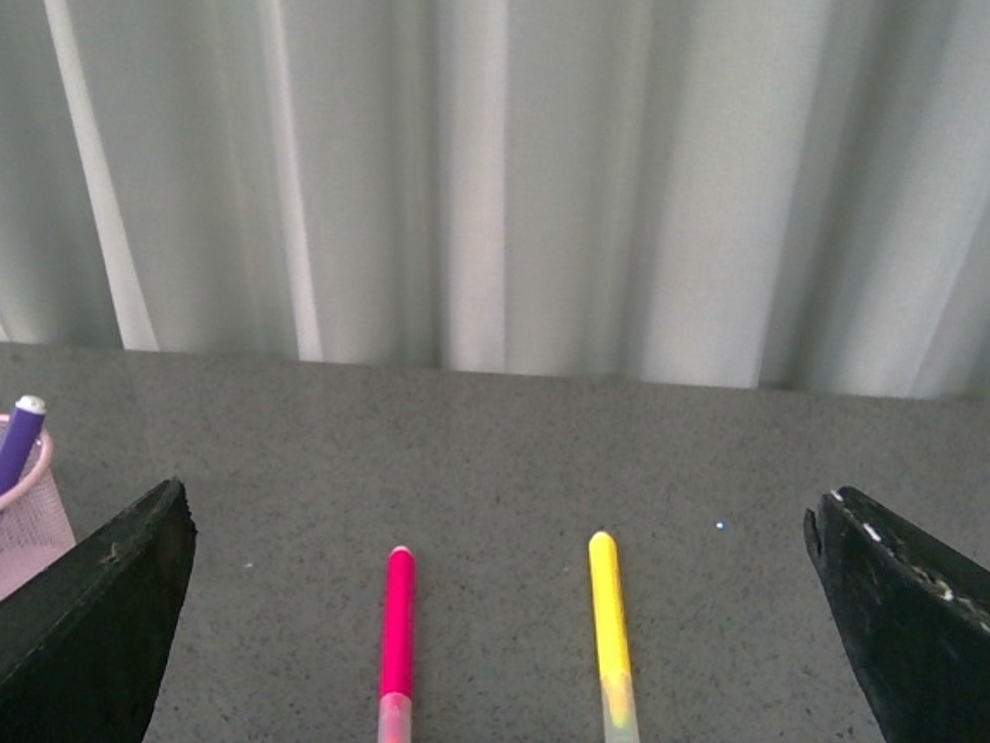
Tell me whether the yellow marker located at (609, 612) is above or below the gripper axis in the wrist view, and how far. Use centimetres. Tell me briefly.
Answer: Roughly 24.9 centimeters down.
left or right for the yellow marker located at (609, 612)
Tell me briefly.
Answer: Right, that's it.
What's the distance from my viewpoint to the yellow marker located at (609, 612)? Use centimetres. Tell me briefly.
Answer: It's 39.5 centimeters away.
